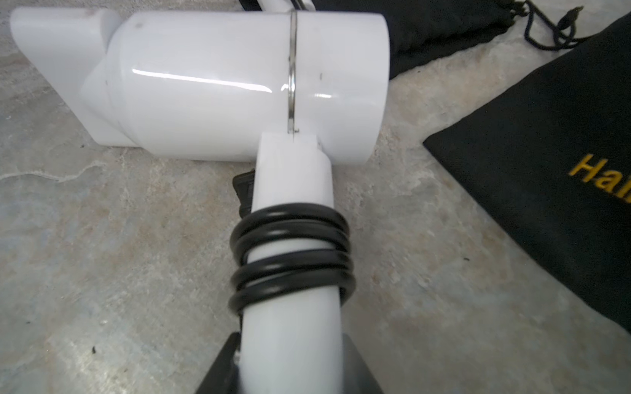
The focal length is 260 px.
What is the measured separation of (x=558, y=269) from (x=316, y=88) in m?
0.17

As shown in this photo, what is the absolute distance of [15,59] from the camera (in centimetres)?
15.7

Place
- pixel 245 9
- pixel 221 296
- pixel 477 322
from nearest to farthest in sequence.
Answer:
pixel 221 296
pixel 477 322
pixel 245 9

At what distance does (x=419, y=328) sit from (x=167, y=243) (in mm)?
146

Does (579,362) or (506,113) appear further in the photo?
(506,113)

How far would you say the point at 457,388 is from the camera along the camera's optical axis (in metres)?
0.14

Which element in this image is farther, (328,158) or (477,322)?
(477,322)

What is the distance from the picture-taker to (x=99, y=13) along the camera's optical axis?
0.324ft

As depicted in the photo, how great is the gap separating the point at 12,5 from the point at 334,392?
1.023 ft

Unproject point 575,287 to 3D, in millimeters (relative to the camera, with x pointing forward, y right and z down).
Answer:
(160, 147, 48)

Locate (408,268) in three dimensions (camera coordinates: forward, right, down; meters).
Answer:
(0.157, 0.054, 0.040)

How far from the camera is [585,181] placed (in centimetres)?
17.3

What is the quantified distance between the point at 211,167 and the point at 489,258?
7.13 inches

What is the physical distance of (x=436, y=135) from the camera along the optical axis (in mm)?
189

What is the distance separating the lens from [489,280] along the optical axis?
0.535ft

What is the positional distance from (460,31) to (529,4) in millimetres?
111

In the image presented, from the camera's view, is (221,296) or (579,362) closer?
(221,296)

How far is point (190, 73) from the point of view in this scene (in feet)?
0.32

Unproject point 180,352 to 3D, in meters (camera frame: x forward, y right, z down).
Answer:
(0.119, -0.067, 0.071)

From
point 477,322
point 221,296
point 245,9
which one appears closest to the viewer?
point 221,296

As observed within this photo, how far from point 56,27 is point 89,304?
0.385 ft

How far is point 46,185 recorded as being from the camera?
0.13m

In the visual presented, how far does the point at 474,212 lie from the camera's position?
179 millimetres
